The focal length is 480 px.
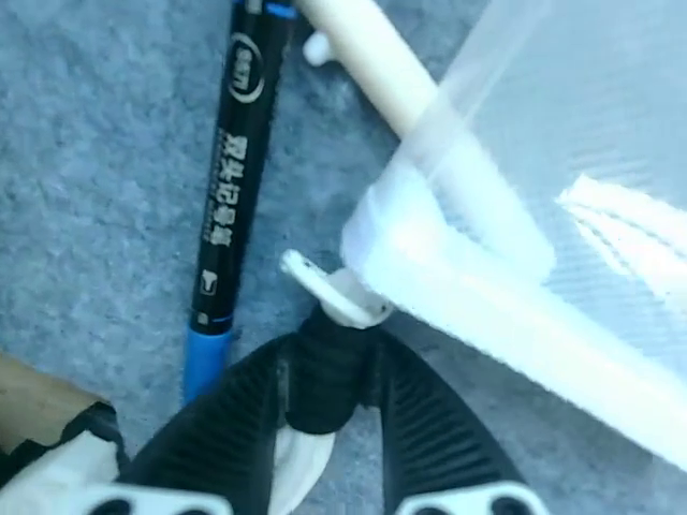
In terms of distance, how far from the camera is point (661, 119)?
0.10 m

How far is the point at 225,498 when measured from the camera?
0.08 meters

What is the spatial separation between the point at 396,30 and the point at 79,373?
0.11 meters

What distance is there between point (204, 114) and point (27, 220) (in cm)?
5.2

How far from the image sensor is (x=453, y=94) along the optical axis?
0.326ft

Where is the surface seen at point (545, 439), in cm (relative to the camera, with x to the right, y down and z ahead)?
(4.8, 4.6, 12.2)

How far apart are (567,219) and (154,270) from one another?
0.316ft

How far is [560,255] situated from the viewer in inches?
4.21

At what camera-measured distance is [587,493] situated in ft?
0.41

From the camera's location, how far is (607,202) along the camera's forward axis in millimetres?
103

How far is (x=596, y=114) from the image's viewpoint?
0.321 feet

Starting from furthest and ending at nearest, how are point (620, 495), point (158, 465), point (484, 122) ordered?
point (620, 495), point (484, 122), point (158, 465)

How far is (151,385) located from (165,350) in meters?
0.01

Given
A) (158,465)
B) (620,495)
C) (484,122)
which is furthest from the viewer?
(620,495)

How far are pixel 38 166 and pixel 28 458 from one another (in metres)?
0.08

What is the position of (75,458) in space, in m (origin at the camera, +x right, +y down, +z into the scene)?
(-0.072, 0.052, 0.124)

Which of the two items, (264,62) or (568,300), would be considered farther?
(568,300)

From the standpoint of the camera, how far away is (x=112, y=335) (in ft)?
0.41

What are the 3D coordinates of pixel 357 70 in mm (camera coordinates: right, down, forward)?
(0, -36, 94)

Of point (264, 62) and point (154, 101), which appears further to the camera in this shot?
point (154, 101)

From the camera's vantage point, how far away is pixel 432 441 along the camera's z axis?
9.0 centimetres
